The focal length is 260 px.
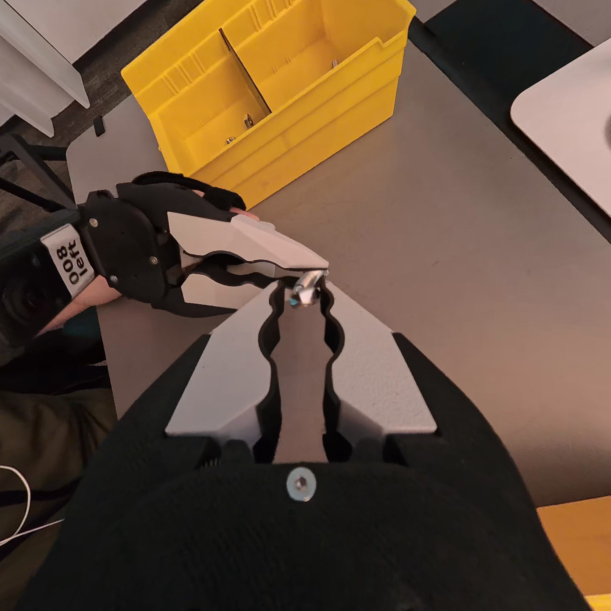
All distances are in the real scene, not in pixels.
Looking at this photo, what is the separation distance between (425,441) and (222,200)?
0.168m

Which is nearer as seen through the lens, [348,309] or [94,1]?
[348,309]

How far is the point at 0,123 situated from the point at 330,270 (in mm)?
3068

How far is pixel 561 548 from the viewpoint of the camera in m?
0.159

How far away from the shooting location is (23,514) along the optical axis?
26.4 cm

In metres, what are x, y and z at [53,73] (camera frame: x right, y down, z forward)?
(-1.599, -1.472, 1.630)

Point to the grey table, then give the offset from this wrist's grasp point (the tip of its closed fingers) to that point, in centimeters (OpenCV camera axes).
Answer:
(430,281), offset (13.3, -1.3, 11.7)

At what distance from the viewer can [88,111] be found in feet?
5.936

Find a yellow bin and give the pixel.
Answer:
(274, 109)

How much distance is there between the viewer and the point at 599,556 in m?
0.145

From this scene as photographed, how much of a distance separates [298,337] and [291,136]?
22.0 cm

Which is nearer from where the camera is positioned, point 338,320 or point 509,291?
point 338,320

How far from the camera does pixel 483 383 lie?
24.0cm

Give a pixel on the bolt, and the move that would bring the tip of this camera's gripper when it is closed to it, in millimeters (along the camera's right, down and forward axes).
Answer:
(309,279), offset (4, -2, -1)

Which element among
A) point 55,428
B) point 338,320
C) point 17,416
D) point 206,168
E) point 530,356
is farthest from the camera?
point 55,428

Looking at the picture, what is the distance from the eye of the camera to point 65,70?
69.47 inches

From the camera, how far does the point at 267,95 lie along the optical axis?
38.3 centimetres

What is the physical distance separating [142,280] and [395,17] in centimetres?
32.2

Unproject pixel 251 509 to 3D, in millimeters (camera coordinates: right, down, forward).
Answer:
(-10, 37, 47)

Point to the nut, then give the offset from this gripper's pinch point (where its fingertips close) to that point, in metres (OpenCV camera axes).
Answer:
[299, 297], offset (-0.002, 0.009, -0.011)

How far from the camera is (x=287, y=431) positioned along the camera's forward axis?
0.922 feet
